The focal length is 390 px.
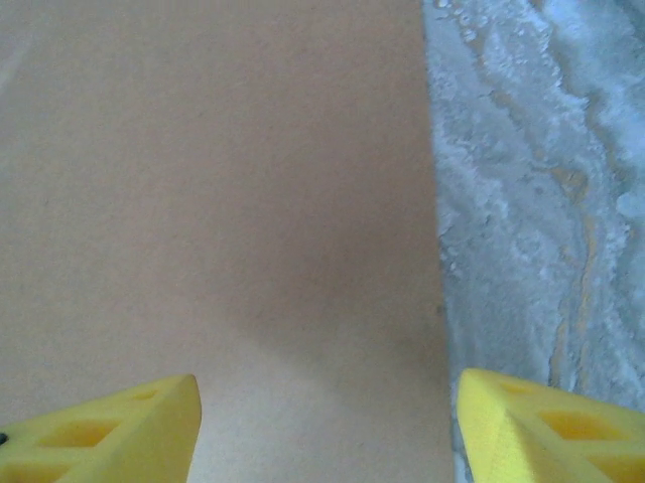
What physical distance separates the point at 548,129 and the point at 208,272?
11.0 centimetres

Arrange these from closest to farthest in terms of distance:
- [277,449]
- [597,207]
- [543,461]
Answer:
[543,461]
[597,207]
[277,449]

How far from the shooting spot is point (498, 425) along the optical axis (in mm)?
73

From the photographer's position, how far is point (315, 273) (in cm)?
12.1

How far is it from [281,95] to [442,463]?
120 millimetres

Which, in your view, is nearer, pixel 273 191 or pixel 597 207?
pixel 597 207

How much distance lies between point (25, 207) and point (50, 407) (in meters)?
0.08

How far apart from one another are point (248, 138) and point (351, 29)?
46 mm

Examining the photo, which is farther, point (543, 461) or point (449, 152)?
point (449, 152)

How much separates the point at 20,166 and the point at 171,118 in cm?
7.0

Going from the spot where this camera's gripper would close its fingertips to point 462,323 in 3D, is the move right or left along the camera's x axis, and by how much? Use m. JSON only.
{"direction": "right", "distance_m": 0.038}

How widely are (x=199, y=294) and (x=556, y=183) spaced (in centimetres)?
11.3

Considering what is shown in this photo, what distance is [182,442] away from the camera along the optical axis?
85 millimetres

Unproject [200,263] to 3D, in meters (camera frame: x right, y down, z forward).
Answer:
(-0.041, 0.007, 0.132)

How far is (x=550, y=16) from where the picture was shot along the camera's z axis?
0.345ft

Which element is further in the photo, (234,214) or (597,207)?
(234,214)

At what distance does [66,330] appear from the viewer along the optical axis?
147mm

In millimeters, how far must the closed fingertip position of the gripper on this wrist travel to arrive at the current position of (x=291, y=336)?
32

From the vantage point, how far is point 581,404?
0.235ft

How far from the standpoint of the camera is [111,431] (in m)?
0.07

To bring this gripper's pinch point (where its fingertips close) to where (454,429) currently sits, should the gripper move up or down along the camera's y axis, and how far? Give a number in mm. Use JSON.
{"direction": "down", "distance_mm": 18}

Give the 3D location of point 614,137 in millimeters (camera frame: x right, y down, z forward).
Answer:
(75, -27, 101)

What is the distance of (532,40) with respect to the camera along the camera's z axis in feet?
0.35

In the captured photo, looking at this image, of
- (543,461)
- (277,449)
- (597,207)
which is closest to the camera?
(543,461)

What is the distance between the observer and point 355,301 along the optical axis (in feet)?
0.39

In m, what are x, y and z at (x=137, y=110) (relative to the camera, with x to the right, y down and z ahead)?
(-0.066, -0.047, 0.139)

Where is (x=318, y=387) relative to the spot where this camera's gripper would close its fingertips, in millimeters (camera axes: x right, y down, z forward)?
(-3, 9, 27)
